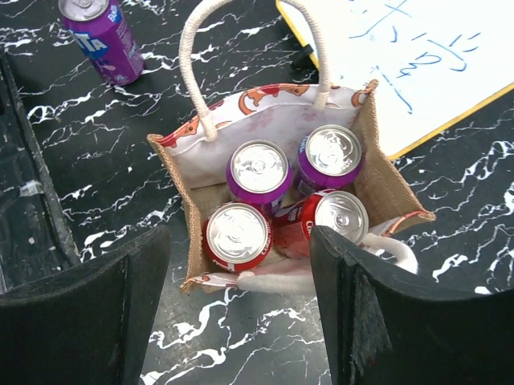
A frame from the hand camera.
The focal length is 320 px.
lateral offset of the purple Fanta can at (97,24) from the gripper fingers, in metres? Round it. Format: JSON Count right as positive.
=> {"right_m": -0.16}
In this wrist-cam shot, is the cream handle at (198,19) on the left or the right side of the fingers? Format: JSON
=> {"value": "left"}
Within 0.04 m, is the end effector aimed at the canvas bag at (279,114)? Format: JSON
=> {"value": false}
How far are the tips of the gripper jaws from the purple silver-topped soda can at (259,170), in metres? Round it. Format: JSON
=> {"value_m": 0.15}
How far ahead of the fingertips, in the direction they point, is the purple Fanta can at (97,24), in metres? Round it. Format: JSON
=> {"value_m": 0.29}
